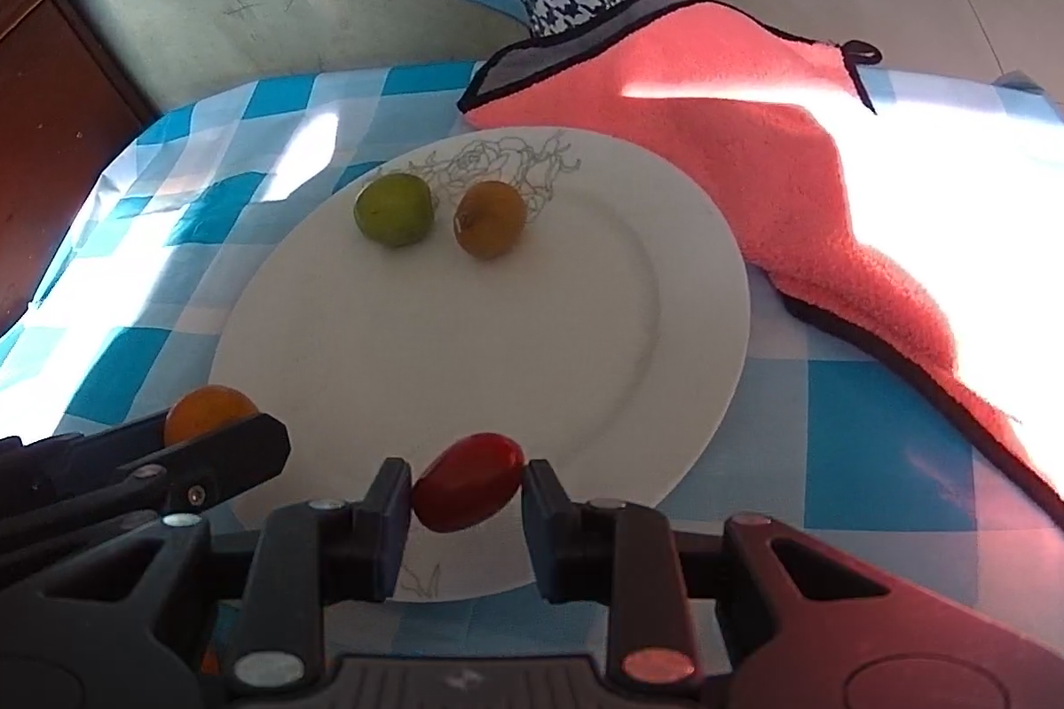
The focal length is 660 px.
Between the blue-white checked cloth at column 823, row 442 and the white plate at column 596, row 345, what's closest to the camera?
Closer: the blue-white checked cloth
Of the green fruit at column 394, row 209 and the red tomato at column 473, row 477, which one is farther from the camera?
The green fruit, it's more distant.
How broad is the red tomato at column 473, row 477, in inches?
It's about 0.6 inches across.
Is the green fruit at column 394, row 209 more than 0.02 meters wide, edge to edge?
Yes
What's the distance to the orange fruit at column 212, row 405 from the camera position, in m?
It's roughly 0.182 meters from the lens.
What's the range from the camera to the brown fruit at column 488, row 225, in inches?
Approximately 9.6 inches.
